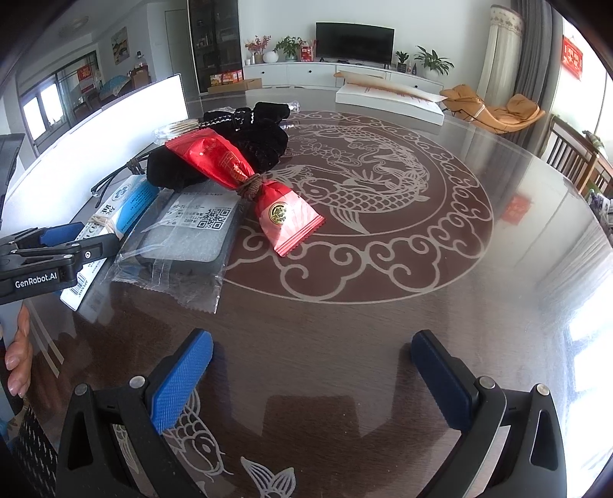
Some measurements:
is the surface at (179, 190) behind the surface at (228, 105) depth-wise
Answer:
No
is the surface at (446, 408) behind the surface at (247, 233) depth-wise
Answer:
No
is the surface at (303, 61) behind the surface at (312, 136) depth-wise
Answer:
Yes
Quick one: depth of the surface at (230, 371)? Reply in plain English.
Answer:
The estimated depth of the surface at (230, 371) from the camera is 10.6 cm.
So how far is the surface at (228, 105) from the surface at (247, 233)? Reply in plain English.
Answer:
distance from the surface at (228, 105) to the surface at (247, 233) is roughly 40.4 cm
